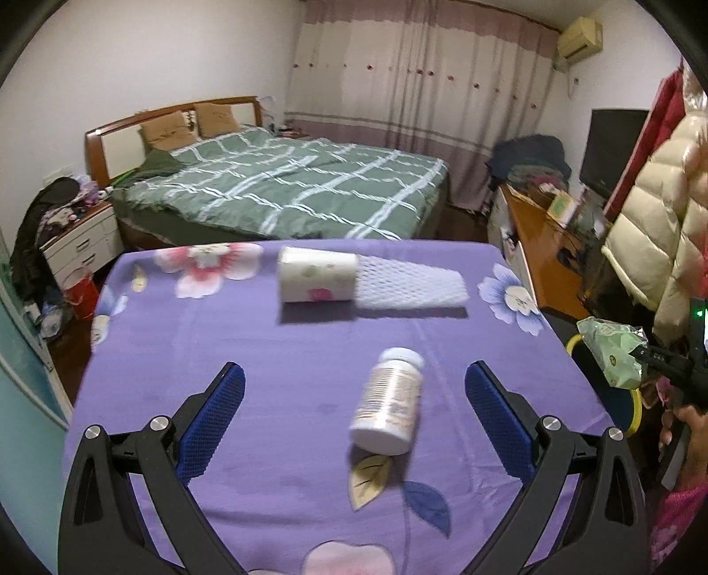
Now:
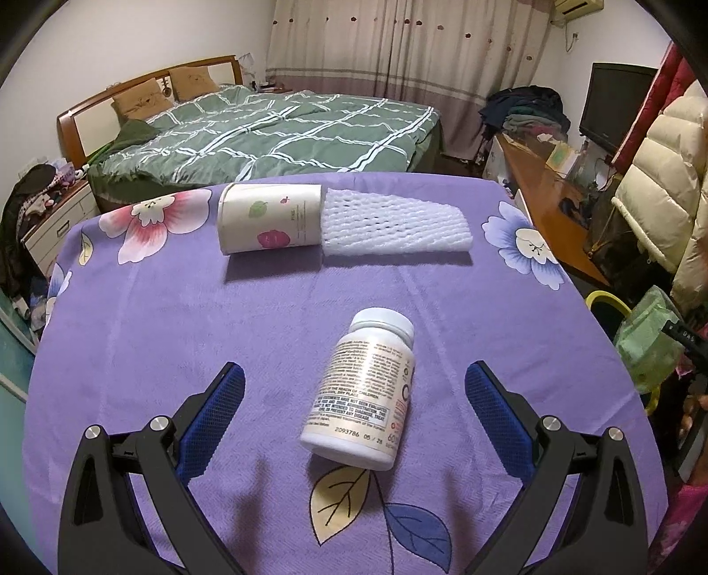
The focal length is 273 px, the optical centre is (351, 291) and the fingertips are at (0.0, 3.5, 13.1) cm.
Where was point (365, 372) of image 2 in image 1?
[392, 386]
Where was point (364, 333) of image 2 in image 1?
[390, 363]
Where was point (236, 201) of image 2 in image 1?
[294, 263]
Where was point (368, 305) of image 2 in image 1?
[390, 346]
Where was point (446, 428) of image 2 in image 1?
[445, 432]
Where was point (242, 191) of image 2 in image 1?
[296, 254]
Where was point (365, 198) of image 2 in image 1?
[387, 264]
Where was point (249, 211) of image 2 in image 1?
[303, 272]
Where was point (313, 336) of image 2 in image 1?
[350, 367]
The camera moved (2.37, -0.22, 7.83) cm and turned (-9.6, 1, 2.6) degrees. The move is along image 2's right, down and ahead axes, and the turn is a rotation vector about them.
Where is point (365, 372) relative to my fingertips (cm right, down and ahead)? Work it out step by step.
Match in image 1: (392, 386)
Lens distortion: too large to triangulate
Estimated depth: about 12.3 cm
Right of the camera: about 0.6 cm
Down from the camera: about 3.8 cm
From the fingertips = (right, down, depth) - fingertips = (0.6, 3.8, 12.3) - (0.0, 3.5, 13.1) = (0.6, 0.3, -0.8) cm
Would closing now pinch that exact spot? yes
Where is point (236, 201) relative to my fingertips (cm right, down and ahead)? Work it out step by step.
Match in image 1: (294, 263)
Lens distortion: too large to triangulate
Estimated depth: about 20.0 cm
Right of the camera: about -9.3 cm
Down from the camera: about -7.3 cm
From the fingertips = (right, down, depth) - fingertips = (-9.3, -7.3, 20.0) - (0.0, 3.5, 13.1) = (-9.3, -10.8, 6.9) cm
Would closing now pinch that exact spot? no
